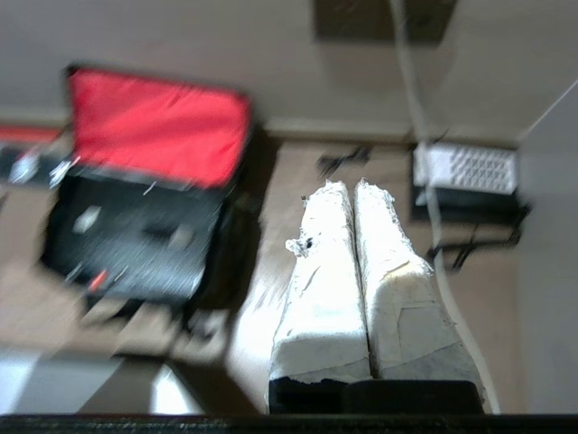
distance camera the surface at (142, 182)
(Unit: centimeters) Just the number.
Answer: 69.7
Distance of the telephone near (466, 181) from the lens in centimeters? Just the number.
Answer: 75.0
Less than 28 cm from the camera: is that where the surface at (201, 110) is? Return a boolean.
Answer: false
Of the two, the surface at (229, 401) and the surface at (548, 343), which one is farther back?
Answer: surface at (229, 401)
Out of the surface at (18, 193) and the surface at (318, 81), which one is the farther away?
Answer: surface at (18, 193)
What depth does the camera see the surface at (91, 71) at in centimeters? Just the number.
Answer: 68.9
distance the surface at (18, 193) and the telephone near (466, 181)
(Unit: centimeters) Just the number.
Answer: 96.1
